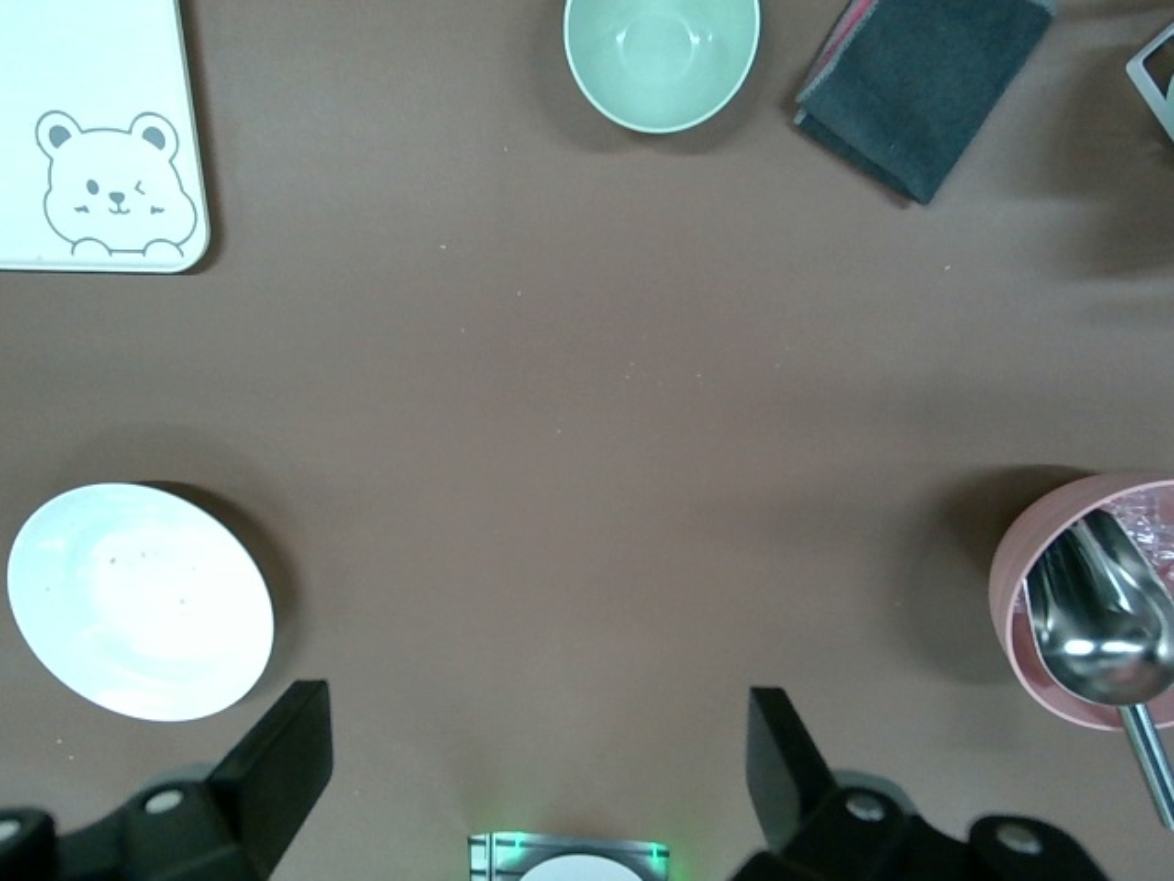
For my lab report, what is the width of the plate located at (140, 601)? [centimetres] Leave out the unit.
22.7
